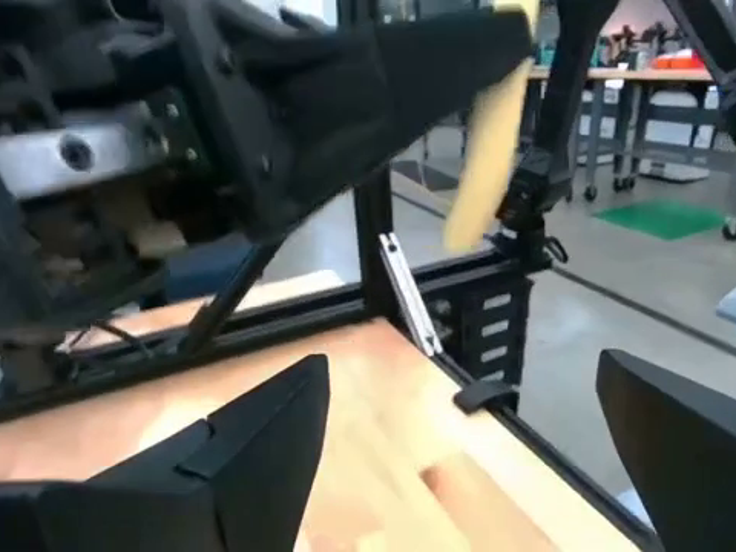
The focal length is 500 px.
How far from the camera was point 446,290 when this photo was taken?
65.6 centimetres

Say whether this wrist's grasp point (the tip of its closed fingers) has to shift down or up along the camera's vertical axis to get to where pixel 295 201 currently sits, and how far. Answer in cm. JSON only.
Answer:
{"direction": "up", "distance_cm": 3.9}

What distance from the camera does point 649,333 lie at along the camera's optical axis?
82.16 inches

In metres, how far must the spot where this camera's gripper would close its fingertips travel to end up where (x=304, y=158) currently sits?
0.07

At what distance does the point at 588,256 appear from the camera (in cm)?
294.3

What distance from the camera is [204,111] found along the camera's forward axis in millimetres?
119

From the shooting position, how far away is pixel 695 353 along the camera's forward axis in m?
1.92

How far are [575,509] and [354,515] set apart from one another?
15.5cm

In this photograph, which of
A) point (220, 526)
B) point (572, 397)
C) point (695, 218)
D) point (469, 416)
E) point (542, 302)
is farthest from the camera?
point (695, 218)

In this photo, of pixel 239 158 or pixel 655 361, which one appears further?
pixel 655 361

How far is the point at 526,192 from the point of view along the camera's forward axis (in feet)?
2.19

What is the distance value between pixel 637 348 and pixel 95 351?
2014 millimetres

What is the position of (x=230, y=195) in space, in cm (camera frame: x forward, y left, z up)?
(12.8, 3.4, 2.0)

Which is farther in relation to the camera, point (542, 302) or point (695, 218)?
point (695, 218)

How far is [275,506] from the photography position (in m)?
0.08

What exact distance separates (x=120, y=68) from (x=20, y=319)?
6.4 cm

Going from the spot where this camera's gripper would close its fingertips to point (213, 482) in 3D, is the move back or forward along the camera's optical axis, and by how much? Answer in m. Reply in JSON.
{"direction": "back", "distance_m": 0.047}

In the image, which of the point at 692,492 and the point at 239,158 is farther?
the point at 239,158

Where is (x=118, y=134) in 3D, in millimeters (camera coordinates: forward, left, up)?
(115, 55, 31)

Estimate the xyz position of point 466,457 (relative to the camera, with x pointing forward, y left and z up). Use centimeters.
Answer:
(38.9, -7.9, -14.5)

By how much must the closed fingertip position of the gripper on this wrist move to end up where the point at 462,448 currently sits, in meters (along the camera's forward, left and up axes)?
(0.291, -0.057, -0.121)

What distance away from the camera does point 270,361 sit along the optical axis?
21.80 inches

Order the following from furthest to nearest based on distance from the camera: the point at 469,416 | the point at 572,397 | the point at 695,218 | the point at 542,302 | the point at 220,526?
1. the point at 695,218
2. the point at 542,302
3. the point at 572,397
4. the point at 469,416
5. the point at 220,526

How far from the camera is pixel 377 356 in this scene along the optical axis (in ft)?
1.77

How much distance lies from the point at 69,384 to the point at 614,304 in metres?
2.39

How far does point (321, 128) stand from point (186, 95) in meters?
0.03
